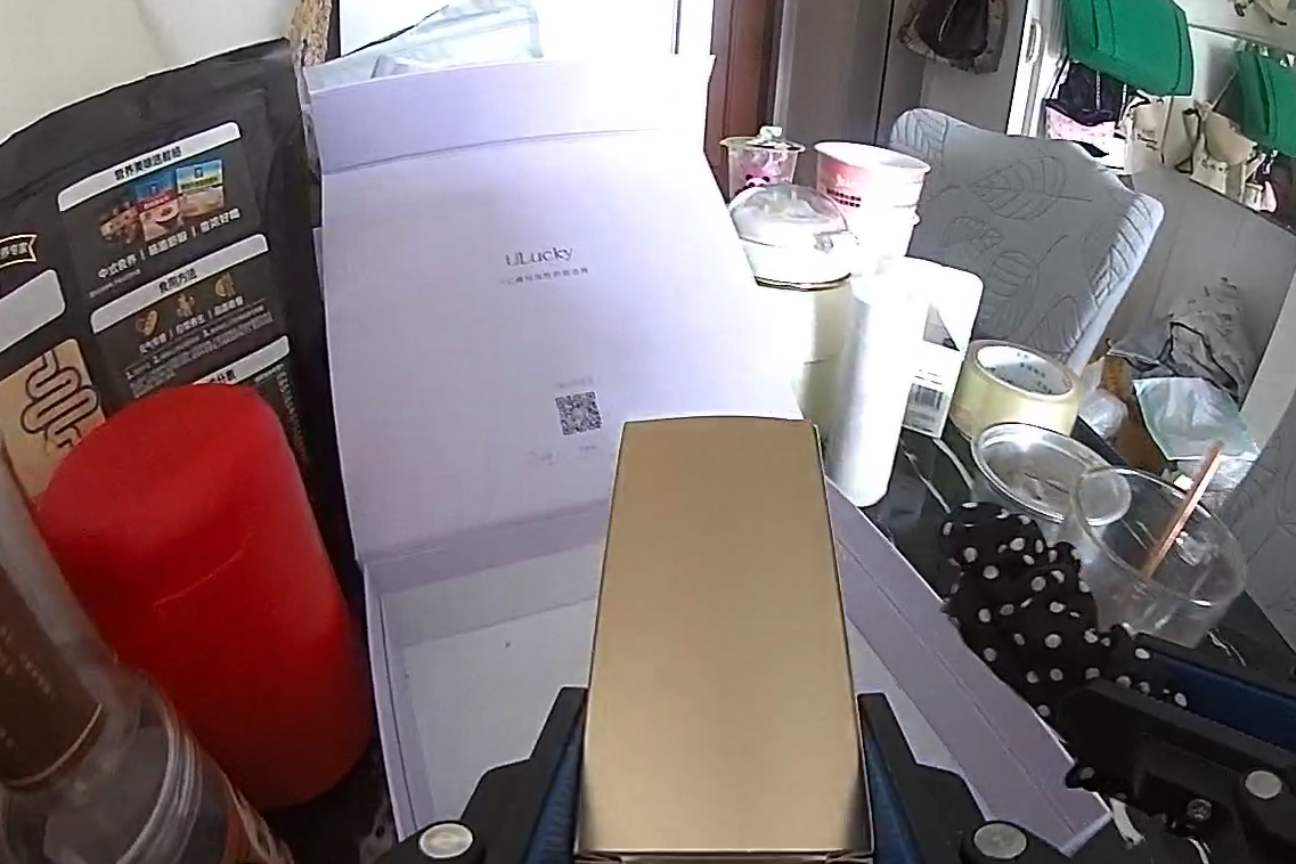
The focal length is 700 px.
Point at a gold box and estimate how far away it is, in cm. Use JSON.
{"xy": [720, 790], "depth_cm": 10.0}
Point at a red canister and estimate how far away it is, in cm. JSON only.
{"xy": [177, 522], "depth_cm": 15.9}
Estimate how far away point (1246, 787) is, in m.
0.09
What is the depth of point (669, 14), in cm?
76.1
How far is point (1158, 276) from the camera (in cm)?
189.6
